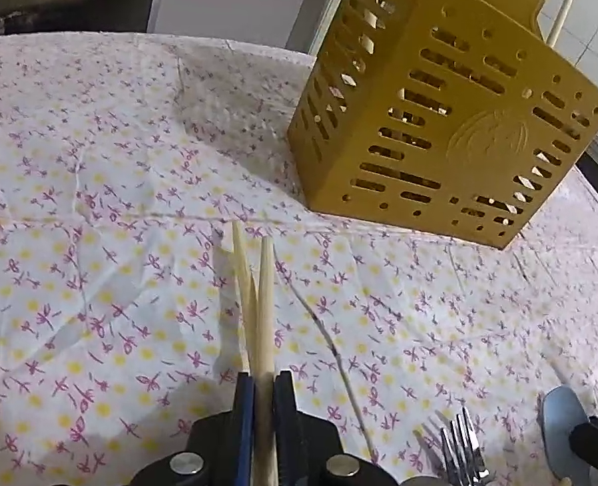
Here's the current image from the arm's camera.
How far is the yellow slotted utensil holder at <449, 127> from me, looking through this camera? -> The yellow slotted utensil holder at <449, 127> lies at roughly 7.2 inches from the camera.
Identify whichever of the point at <58, 1> and the point at <477, 60> lies farther from the camera. -> When the point at <58, 1> and the point at <477, 60> are compared by camera distance, the farther is the point at <58, 1>.
Report the depth value at the point at <357, 38>. -> Measured from the camera, the point at <357, 38> is 6.9 inches away.
What is the direct line distance between the point at <100, 222> and the yellow slotted utensil holder at <449, 127>? -> Measured point to point, the point at <100, 222> and the yellow slotted utensil holder at <449, 127> are 6.3 inches apart.
what depth is the point at <491, 261> at -> The z-distance from the camera to the point at <491, 261> is 9.5 inches.
What's the camera's distance to the point at <100, 222>? -> The z-distance from the camera to the point at <100, 222> is 6.0 inches.
